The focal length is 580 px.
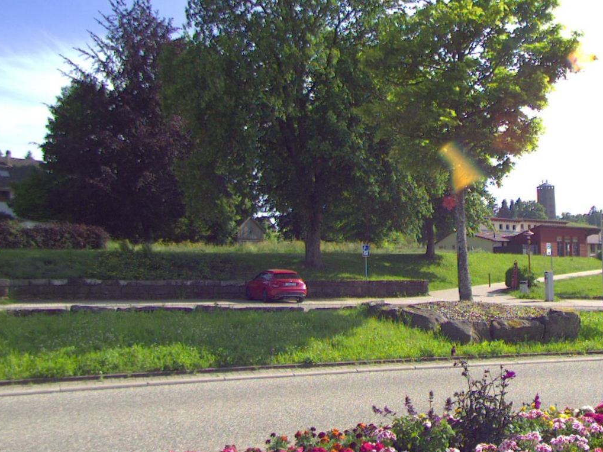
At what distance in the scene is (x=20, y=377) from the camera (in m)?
7.85

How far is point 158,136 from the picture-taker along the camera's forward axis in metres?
53.9

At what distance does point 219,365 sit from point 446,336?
441 cm

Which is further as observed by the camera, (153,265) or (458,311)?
(153,265)

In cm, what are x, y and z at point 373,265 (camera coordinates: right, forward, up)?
(488, 3877, -257)

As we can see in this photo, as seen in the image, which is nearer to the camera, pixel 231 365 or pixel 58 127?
pixel 231 365

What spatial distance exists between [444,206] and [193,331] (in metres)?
33.0

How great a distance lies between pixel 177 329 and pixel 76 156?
1941 inches

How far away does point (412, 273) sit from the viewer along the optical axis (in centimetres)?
3927

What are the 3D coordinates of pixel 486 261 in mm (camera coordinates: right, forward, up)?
(15503, 47237, -2779)

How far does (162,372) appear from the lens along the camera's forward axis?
8.30 metres

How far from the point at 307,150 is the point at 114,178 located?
2824 cm

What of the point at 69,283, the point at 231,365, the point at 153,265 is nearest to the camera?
the point at 231,365

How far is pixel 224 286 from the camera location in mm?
29864

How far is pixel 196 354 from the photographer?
8.78 m

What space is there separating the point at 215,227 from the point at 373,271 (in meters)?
33.2

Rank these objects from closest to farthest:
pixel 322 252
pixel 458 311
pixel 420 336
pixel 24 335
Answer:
pixel 24 335
pixel 420 336
pixel 458 311
pixel 322 252

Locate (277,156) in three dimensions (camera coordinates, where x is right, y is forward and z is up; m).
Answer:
(-1.19, 32.65, 3.63)

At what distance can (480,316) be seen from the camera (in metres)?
11.5

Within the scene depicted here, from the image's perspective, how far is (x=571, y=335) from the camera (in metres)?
11.4

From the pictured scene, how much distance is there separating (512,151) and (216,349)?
7917mm

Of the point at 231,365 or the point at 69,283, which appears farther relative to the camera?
the point at 69,283

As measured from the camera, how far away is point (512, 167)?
531 inches
